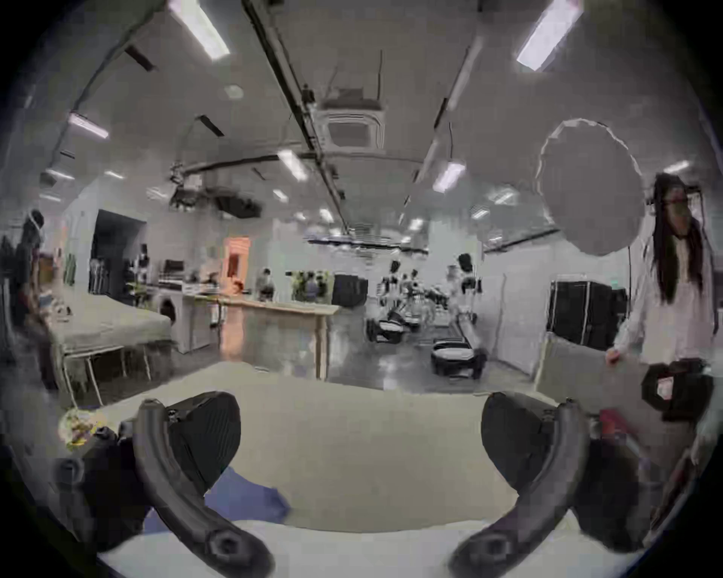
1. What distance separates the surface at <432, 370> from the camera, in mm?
It's about 2613 mm away.
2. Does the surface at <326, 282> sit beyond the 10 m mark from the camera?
no
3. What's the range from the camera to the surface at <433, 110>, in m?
I'd estimate 3.639 m.
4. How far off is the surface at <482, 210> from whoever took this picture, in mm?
Close to 7085 mm.
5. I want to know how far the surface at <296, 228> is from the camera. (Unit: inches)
I'd say 328.3 in.
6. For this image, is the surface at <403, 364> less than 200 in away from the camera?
yes
